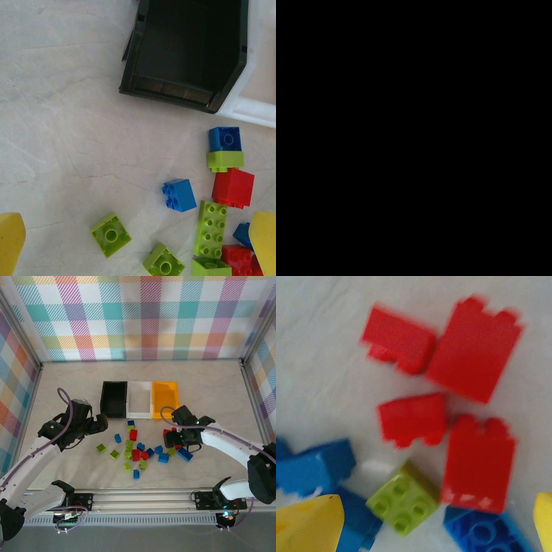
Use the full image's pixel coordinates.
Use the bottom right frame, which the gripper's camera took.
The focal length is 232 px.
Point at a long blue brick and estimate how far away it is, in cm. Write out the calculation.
Pixel: (486, 538)
Edges: (447, 531), (527, 541)
Span in pixels = √((527 − 447)² + (541 − 531)²) = 81 px
True span ≈ 4.5 cm
Distance from the camera = focal length × true span ÷ span in pixels = 232 × 4.5 ÷ 81 = 12.9 cm
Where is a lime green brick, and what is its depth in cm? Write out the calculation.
Pixel: (402, 503)
Edges: (384, 521), (428, 479)
Span in pixels = √((428 − 384)² + (521 − 479)²) = 61 px
True span ≈ 3.5 cm
Distance from the camera = focal length × true span ÷ span in pixels = 232 × 3.5 ÷ 61 = 13.3 cm
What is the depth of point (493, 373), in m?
0.10
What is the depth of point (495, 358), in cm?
10.1
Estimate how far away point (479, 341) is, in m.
0.10
